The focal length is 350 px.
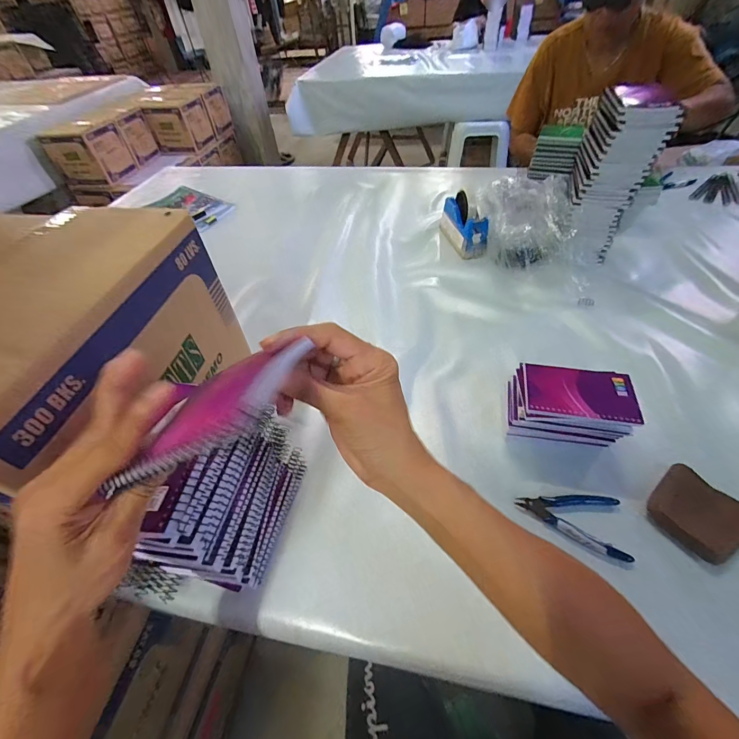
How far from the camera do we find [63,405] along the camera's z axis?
0.257 m

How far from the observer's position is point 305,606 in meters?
0.380

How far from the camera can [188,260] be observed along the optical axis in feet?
1.264

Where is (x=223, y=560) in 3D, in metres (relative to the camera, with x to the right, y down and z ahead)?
(-0.133, 0.175, 0.320)

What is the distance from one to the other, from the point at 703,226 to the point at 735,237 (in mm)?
65

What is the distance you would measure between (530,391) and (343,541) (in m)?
0.306

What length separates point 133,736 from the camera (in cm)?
50.4

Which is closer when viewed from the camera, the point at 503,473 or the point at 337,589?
the point at 337,589

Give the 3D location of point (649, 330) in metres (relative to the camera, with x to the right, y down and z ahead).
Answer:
(0.498, -0.069, 0.623)

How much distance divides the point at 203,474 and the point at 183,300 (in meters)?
0.200

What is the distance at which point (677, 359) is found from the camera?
22.19 inches

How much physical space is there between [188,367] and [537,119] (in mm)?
1351

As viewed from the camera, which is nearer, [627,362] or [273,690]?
[627,362]

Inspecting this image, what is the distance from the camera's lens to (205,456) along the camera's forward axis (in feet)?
0.941

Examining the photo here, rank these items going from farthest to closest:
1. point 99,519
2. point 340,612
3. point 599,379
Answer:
1. point 599,379
2. point 340,612
3. point 99,519

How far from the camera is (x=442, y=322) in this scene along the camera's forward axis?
2.213 ft

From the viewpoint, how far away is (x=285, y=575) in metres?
0.398

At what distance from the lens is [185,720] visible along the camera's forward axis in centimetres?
64.2

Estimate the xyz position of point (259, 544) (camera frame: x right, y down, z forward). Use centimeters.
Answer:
(-12.1, 19.3, 38.5)

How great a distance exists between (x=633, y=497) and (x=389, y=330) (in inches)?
16.66

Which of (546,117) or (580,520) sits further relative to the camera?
(546,117)

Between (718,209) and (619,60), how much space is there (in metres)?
0.534

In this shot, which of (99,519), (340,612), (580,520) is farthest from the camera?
(580,520)
